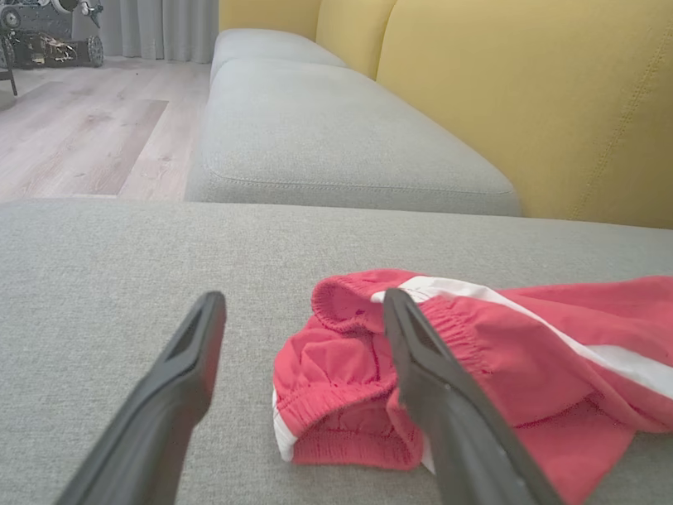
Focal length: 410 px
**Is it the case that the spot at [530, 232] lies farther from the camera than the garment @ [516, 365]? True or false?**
True.

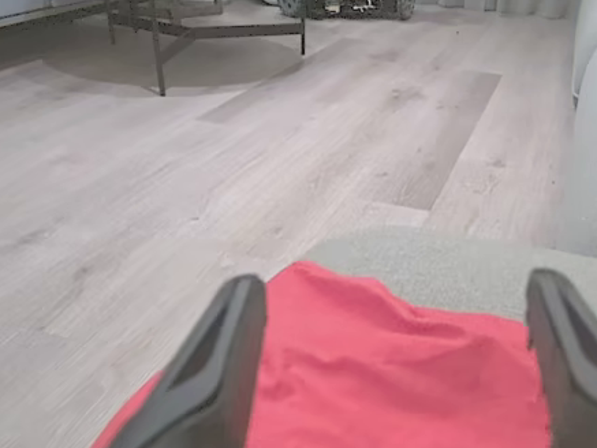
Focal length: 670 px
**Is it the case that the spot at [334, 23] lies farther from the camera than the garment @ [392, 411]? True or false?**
True.

